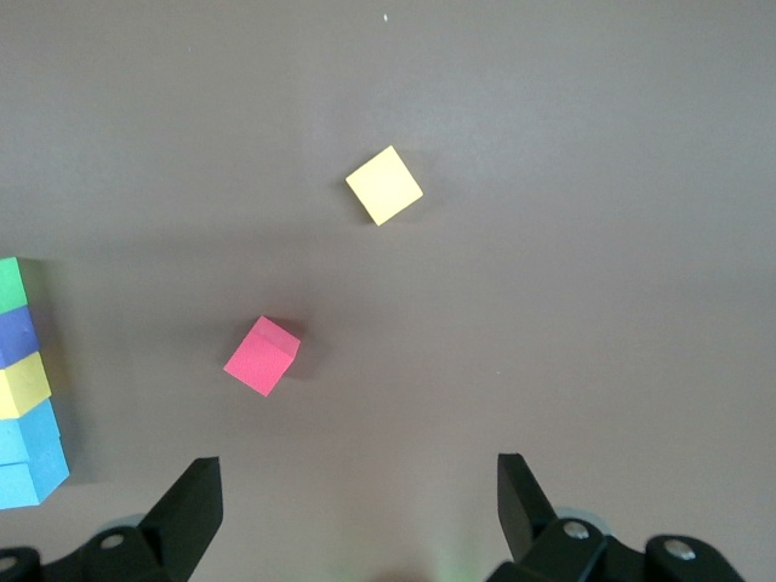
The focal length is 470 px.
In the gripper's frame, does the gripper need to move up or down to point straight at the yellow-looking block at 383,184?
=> up
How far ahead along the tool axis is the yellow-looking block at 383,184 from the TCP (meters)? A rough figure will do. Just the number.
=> 0.36
